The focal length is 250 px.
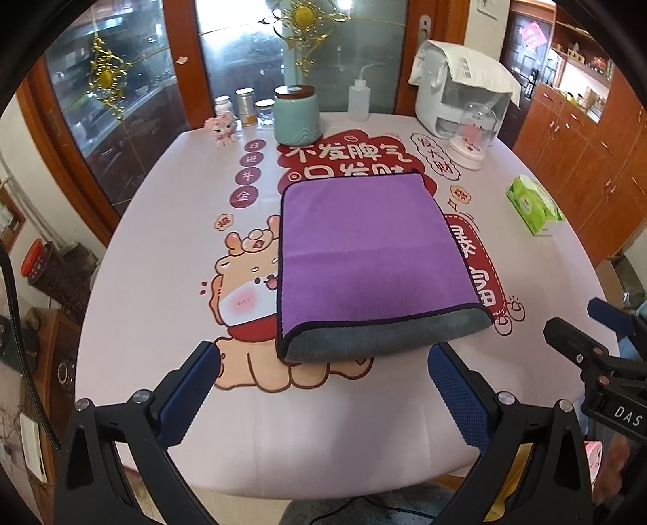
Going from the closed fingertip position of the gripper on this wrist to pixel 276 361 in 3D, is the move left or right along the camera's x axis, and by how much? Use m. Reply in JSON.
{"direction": "left", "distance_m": 0.054}

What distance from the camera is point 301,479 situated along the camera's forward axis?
207 millimetres

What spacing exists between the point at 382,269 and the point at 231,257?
8.90 inches

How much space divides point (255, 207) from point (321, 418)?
35.0cm

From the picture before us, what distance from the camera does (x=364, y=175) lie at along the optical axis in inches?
18.50

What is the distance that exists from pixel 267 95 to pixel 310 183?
454 millimetres

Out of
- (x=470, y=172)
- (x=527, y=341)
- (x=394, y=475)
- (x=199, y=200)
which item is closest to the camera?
(x=394, y=475)

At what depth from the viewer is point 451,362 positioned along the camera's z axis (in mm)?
89

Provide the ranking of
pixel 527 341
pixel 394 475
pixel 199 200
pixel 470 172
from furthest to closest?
pixel 470 172, pixel 199 200, pixel 527 341, pixel 394 475

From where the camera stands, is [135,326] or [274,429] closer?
[274,429]

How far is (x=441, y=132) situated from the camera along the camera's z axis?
577mm

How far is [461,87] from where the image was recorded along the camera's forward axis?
0.44 metres

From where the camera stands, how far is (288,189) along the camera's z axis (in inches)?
17.21

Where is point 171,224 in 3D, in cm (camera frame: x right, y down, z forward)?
(-28.6, -9.4, 40.6)

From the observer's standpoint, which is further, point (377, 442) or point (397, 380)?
point (397, 380)

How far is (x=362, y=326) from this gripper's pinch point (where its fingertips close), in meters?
0.18

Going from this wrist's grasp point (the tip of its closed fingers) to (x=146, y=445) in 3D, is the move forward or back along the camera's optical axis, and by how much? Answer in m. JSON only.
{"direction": "back", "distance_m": 0.088}

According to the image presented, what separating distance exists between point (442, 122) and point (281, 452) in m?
0.80

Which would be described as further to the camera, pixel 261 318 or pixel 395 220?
pixel 395 220

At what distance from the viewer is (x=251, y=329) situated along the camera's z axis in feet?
0.99

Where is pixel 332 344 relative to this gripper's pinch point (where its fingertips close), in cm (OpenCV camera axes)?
(1.2, 4.7, 14.8)

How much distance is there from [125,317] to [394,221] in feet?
1.55

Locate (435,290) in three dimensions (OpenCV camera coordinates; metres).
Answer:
(0.162, 0.023, 0.329)

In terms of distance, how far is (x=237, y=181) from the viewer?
1.522ft

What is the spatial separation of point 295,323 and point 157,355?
8.07 inches

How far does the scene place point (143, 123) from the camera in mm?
1203

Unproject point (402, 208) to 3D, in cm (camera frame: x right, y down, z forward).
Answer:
(14.3, -11.4, 41.3)
